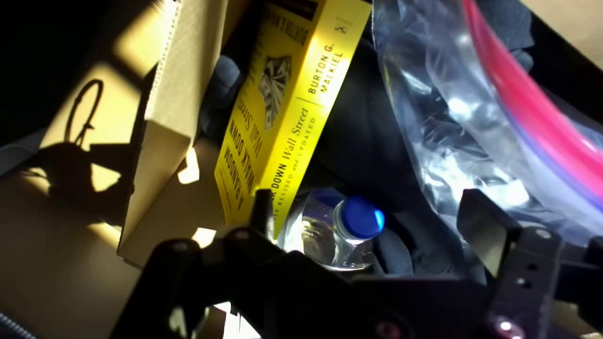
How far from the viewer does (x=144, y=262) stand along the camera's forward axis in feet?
1.149

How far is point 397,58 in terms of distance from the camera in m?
0.216

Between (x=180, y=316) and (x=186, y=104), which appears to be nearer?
(x=180, y=316)

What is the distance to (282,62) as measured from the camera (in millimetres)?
251

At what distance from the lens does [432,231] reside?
0.229m

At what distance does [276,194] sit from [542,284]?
0.188m

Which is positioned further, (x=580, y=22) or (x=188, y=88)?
(x=188, y=88)

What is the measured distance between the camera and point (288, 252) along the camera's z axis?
0.321 feet

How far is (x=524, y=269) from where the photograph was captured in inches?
3.58

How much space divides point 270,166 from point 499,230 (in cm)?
15.5

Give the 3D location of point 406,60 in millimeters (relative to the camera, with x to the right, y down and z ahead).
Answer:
(63, -67, 212)

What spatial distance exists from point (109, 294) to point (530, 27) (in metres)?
0.894

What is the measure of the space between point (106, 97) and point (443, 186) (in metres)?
0.554

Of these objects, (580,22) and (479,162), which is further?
(479,162)

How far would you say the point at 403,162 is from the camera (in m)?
0.224

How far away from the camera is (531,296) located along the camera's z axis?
80mm

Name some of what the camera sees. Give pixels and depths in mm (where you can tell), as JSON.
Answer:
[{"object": "box", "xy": [181, 70], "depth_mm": 207}, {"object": "water bottle", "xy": [325, 230]}, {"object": "yellow book", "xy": [292, 123], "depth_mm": 236}, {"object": "clear bag", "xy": [438, 118]}]

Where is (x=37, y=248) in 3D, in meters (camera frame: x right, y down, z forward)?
(-0.557, 0.164, 0.723)
